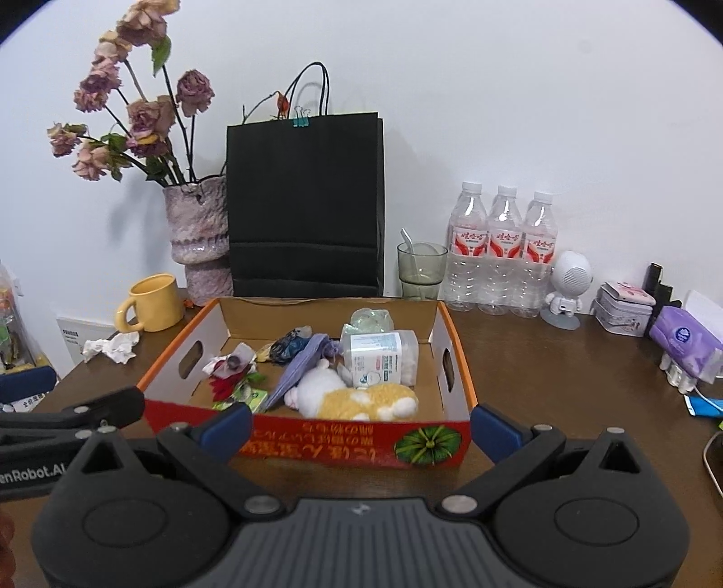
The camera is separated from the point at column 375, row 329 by 43 centimeters.
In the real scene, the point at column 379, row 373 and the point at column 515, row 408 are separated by 17 centimeters, point to point.
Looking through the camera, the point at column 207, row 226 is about 52 centimeters away.
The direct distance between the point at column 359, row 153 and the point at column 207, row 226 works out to 29 centimeters.
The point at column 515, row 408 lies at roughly 36 centimeters from the camera.
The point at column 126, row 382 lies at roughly 40 centimeters from the camera.
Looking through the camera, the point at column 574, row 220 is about 50 centimeters away.
